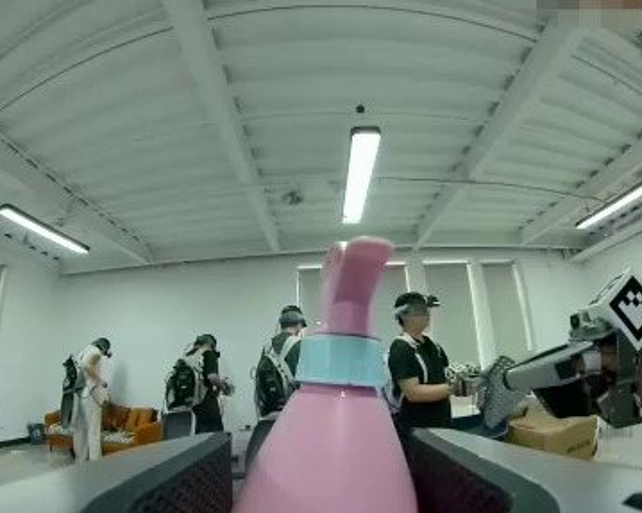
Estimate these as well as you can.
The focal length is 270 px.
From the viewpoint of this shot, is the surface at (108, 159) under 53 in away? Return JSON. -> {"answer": false}
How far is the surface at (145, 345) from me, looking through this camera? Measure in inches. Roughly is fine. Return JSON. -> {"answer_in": 137}
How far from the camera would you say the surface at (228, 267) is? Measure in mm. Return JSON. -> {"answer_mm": 3960}
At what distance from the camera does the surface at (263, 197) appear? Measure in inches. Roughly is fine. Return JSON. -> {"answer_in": 109}
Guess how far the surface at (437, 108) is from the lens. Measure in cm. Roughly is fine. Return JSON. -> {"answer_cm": 189}
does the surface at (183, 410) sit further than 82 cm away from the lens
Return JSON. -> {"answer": true}
